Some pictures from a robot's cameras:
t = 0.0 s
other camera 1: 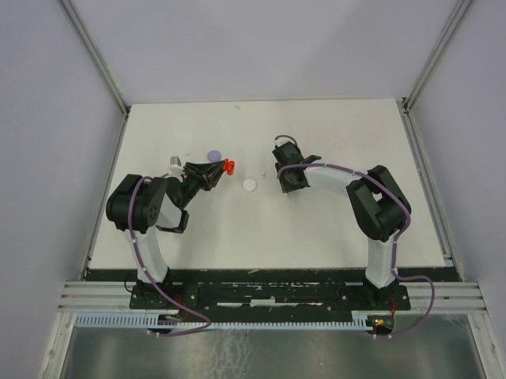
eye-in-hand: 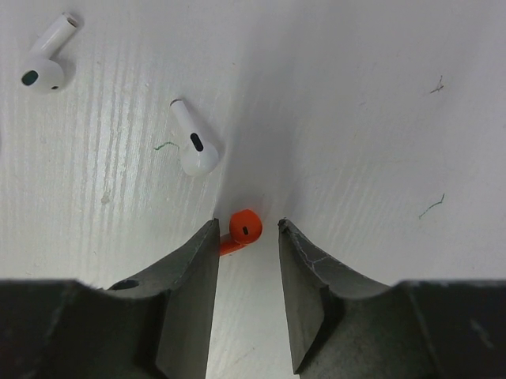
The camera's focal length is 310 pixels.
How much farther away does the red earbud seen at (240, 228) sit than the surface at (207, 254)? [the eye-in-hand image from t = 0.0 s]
Depth difference is 0.043 metres.
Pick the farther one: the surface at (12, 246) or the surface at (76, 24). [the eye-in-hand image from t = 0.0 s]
The surface at (12, 246) is the more distant one.
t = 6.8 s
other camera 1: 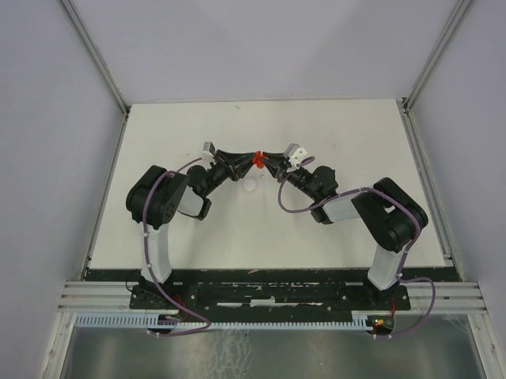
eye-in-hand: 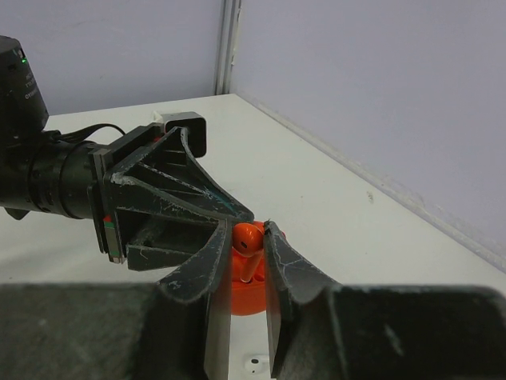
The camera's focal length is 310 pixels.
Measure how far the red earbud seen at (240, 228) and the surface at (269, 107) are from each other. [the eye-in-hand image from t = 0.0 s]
approx 0.058 metres
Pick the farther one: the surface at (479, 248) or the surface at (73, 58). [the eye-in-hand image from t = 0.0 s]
Probably the surface at (479, 248).
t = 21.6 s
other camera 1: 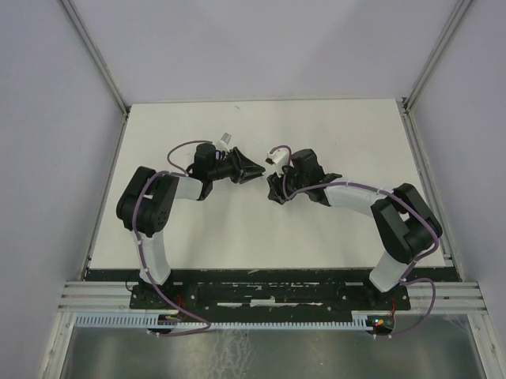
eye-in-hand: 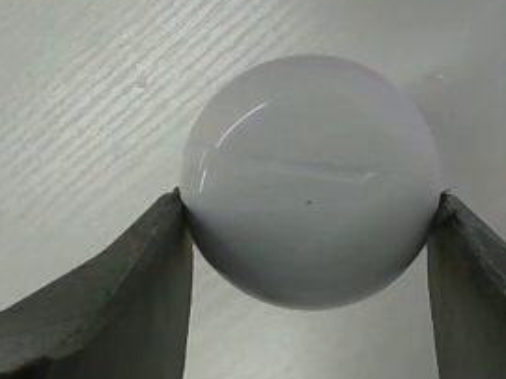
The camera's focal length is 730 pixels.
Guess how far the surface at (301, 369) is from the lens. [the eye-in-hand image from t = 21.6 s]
Its depth is about 0.204 metres.
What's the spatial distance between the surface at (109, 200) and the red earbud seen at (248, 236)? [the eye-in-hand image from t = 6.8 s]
That's roughly 0.088 metres.
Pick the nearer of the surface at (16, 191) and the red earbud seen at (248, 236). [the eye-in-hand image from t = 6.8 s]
The red earbud seen at (248, 236) is nearer the lens.
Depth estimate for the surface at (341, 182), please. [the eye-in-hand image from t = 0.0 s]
That's 0.150 metres.
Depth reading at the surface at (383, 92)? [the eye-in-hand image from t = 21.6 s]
0.131 metres.
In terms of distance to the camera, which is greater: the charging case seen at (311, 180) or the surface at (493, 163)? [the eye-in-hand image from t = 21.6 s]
That would be the surface at (493, 163).
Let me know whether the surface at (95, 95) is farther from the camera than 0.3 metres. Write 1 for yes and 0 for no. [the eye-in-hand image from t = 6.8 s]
1
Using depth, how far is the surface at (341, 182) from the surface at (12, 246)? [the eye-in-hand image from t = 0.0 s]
0.162 metres or so.
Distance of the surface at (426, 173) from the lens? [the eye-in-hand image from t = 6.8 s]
The surface at (426, 173) sits about 0.484 metres away.
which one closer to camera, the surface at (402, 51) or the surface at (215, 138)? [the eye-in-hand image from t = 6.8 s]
The closer one is the surface at (402, 51).
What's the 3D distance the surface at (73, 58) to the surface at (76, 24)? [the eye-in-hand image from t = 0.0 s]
Just about 0.013 metres.
